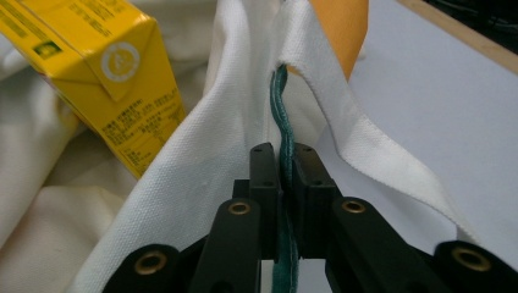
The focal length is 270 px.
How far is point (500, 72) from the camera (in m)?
0.24
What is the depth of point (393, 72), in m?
0.23
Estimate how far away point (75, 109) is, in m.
0.10
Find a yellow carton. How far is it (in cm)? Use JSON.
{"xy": [97, 73], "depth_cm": 9.0}
